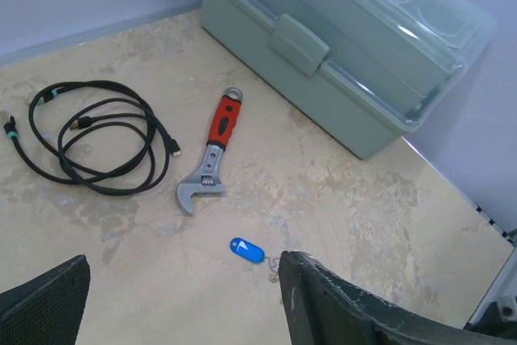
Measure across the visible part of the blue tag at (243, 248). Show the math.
Physical size ~ 4.8 cm
Endpoints: (230, 242), (263, 258)
Apparent size = sqrt((263 - 230)**2 + (258 - 242)**2) = 37 px
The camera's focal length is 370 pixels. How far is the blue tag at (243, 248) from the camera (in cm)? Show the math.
Depth = focal length * physical size / apparent size = 370 * 4.8 / 37 = 48.0 cm
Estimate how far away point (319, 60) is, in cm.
53.9
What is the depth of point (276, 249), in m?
0.504
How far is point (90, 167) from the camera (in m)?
0.490
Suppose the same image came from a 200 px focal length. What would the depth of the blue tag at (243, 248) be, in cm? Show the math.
Depth = focal length * physical size / apparent size = 200 * 4.8 / 37 = 25.9 cm
